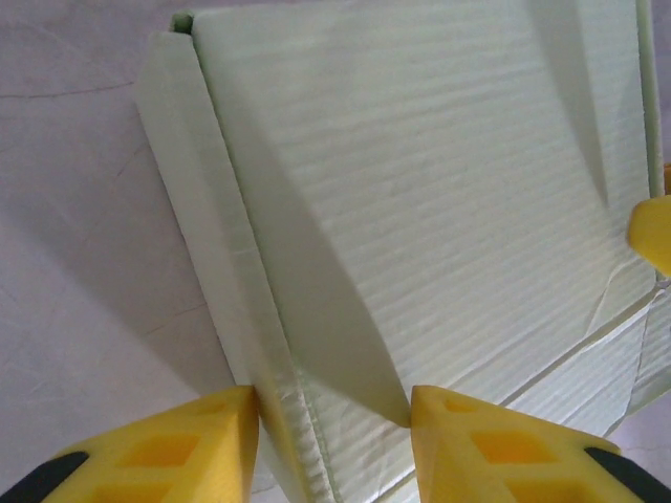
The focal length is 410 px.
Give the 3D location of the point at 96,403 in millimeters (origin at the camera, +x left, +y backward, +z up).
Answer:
(54, -95, -35)

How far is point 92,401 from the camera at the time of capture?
3.74 inches

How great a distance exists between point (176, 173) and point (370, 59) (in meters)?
0.044

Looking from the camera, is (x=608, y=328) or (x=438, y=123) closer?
(x=438, y=123)

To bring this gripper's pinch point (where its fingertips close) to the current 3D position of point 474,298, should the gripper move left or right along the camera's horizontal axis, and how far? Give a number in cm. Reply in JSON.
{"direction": "right", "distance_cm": 3.4}

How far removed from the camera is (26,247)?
0.285 ft

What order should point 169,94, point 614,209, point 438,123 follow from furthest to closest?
point 614,209, point 438,123, point 169,94

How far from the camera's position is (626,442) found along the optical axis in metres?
0.225

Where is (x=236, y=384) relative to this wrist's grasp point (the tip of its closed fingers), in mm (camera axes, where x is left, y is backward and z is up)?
(26, -17, 0)

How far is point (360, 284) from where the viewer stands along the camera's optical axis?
0.081 m

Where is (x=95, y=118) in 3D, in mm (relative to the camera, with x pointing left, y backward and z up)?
(53, -92, 30)

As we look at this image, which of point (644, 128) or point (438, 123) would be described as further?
point (644, 128)

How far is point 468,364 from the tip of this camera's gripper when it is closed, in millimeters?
34

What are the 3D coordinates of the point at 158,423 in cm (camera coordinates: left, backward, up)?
(3.0, -7.3, -3.0)

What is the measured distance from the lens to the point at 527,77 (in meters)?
0.101

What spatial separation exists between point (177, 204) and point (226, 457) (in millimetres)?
54

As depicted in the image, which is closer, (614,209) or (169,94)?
(169,94)

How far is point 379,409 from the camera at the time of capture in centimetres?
8.6

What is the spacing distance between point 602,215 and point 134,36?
0.445ft

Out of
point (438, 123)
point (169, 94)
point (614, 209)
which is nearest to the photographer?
point (169, 94)

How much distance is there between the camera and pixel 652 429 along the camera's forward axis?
24.0cm

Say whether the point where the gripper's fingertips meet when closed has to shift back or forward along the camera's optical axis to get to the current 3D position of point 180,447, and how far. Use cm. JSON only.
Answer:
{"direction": "back", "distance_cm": 2.3}

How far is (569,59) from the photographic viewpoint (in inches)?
4.30

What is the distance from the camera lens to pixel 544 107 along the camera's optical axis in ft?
0.346

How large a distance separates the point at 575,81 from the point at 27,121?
0.441 feet

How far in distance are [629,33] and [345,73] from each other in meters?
0.104

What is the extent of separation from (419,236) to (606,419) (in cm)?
10.3
